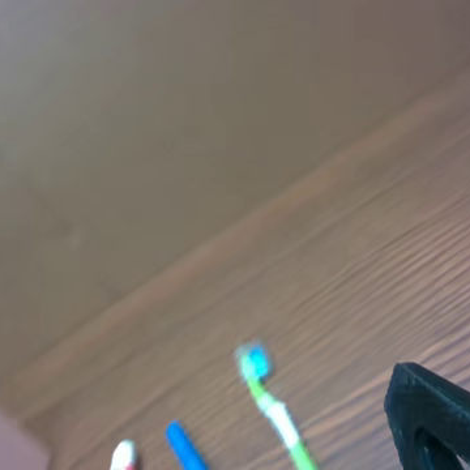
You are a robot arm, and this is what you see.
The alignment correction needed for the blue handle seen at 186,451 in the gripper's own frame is 0.3 cm right and 21.4 cm down.
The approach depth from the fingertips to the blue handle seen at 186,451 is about 15.2 cm.
